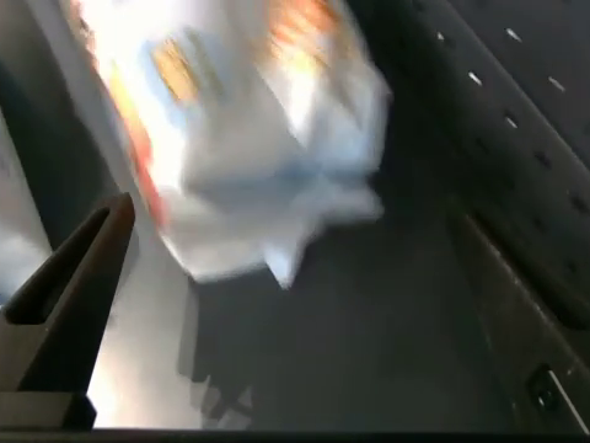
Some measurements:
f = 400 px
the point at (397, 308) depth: 0.190 m
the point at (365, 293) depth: 0.191 m
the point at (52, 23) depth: 0.218 m
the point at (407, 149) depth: 0.213 m
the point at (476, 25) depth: 0.178 m
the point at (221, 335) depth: 0.177 m
